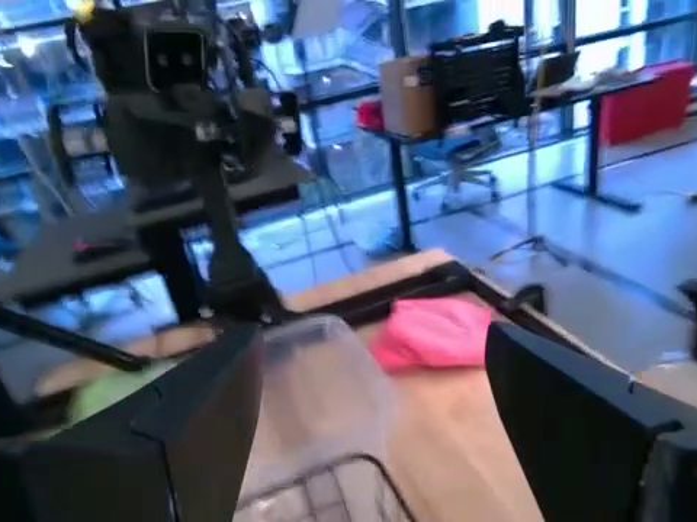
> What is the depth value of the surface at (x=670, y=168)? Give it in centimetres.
347.4 cm.
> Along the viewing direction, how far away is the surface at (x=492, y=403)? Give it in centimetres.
56.6 cm.
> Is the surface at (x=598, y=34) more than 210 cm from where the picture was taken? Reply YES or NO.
YES.
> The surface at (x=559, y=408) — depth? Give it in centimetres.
7.8 cm.
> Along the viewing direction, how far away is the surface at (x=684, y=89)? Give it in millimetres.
3943 mm.
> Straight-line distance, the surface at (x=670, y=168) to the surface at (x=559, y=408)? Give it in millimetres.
4169 mm.
